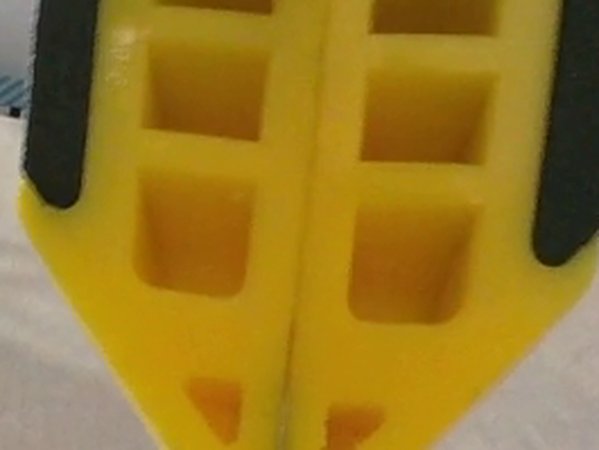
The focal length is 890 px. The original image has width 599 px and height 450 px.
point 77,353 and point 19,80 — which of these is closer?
point 77,353

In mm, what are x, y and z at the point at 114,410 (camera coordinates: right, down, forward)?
(-88, 88, 409)

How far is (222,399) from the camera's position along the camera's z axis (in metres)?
0.077

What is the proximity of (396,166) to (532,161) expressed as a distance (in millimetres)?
11

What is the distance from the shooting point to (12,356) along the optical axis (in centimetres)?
42.1

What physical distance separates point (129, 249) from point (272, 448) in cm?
2.1

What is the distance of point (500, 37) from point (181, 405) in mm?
42

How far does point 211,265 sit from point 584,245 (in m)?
0.033

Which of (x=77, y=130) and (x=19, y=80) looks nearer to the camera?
(x=77, y=130)

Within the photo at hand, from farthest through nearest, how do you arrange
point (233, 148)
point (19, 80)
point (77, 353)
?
point (19, 80) → point (77, 353) → point (233, 148)

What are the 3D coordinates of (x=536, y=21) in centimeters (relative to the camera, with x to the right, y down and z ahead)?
(2.0, -1.7, 7.9)

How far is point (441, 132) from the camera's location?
8.2 centimetres

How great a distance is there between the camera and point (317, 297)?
7.7cm

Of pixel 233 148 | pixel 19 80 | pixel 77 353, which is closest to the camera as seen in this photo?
pixel 233 148

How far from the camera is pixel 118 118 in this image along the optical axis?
0.078 meters

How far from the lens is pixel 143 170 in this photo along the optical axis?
7.7 cm

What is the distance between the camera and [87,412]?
40.2cm

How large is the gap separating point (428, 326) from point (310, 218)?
0.014 metres

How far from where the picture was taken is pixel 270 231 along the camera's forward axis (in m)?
0.077

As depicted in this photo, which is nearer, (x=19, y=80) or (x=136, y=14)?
(x=136, y=14)

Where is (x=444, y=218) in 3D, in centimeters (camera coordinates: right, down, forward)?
(1.2, 0.0, 7.8)

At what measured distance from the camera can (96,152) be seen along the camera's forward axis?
0.077 metres
